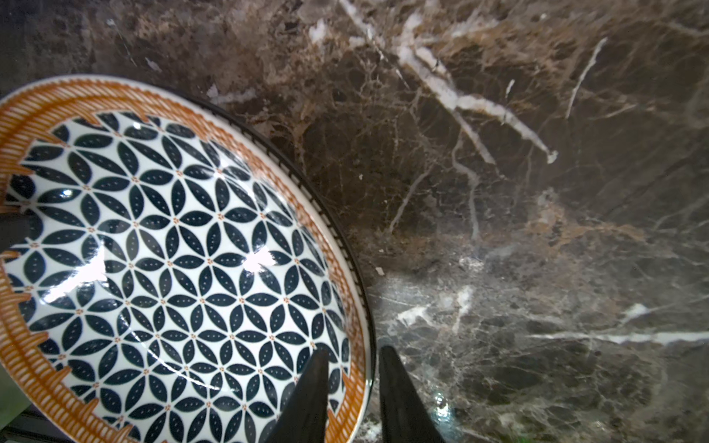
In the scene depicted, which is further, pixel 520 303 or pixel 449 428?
pixel 449 428

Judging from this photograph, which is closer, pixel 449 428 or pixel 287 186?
pixel 287 186

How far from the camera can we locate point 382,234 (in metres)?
0.132

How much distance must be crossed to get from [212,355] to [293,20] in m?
0.179

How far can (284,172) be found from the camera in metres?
0.083

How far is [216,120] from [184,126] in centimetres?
2.5

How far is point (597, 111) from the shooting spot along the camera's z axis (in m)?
0.101

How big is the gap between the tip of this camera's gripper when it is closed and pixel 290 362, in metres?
0.067

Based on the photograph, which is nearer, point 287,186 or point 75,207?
point 287,186

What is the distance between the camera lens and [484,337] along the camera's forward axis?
0.446 ft

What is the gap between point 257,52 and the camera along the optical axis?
12.0cm

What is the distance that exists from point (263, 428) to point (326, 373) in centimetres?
10.3

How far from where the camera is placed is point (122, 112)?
9.5 cm

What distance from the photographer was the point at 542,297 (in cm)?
12.5

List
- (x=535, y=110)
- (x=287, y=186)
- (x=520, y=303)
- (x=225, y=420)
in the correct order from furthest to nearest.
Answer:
(x=225, y=420), (x=520, y=303), (x=535, y=110), (x=287, y=186)

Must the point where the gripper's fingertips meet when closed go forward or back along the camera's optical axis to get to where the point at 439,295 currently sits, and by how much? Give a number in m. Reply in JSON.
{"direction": "forward", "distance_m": 0.040}

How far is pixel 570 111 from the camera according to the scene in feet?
0.338

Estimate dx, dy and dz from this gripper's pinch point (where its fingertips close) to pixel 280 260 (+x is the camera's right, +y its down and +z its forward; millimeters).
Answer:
(-37, -30, 34)

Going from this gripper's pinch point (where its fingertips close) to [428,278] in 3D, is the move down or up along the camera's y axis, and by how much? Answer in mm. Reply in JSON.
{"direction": "up", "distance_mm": 21}

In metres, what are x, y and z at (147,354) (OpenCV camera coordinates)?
(-0.134, 0.082, 0.161)

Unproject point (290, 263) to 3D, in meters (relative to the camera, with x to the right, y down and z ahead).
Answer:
(-0.032, 0.021, 0.126)

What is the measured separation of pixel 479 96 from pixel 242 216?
12.1 centimetres

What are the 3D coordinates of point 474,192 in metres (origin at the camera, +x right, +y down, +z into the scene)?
(0.057, -0.012, 0.118)

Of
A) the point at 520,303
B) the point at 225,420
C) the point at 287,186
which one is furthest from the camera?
the point at 225,420

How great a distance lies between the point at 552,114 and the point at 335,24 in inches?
3.96

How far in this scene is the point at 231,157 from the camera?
9.7cm

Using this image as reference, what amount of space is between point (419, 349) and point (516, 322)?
0.053 meters
